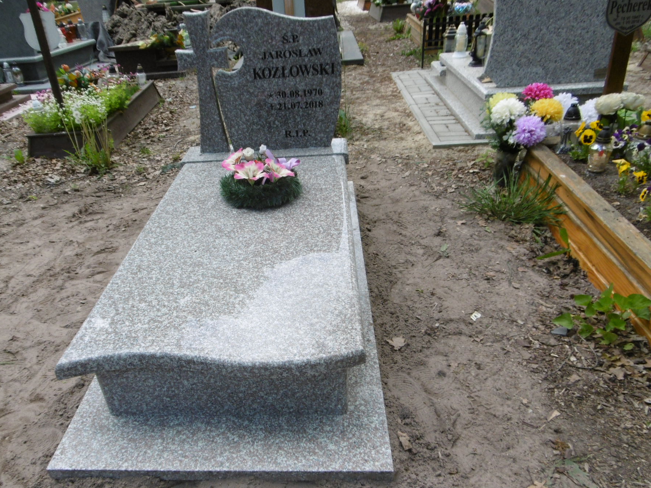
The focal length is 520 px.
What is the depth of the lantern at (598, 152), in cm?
249.4
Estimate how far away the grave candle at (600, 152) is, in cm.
249.4
